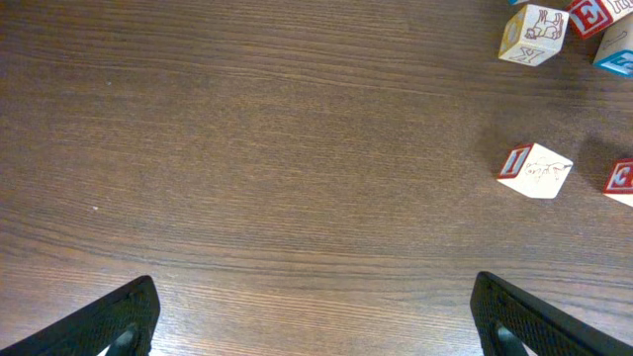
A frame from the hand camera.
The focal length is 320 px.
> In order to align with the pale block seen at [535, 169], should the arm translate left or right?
My answer: right.
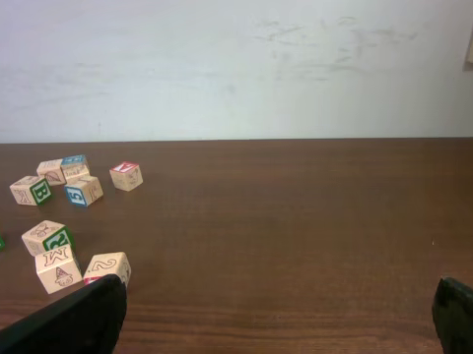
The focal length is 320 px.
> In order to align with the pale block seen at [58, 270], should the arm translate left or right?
My answer: left.
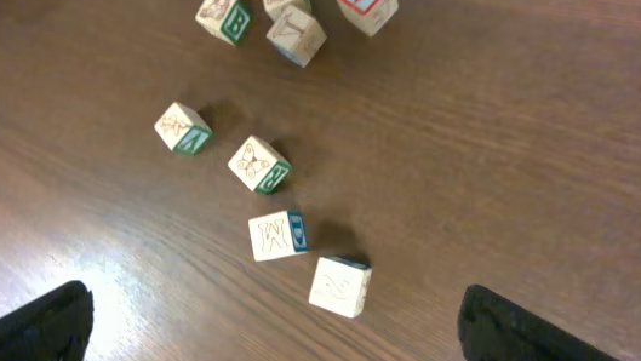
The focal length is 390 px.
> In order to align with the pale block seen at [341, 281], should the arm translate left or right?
My answer: right.
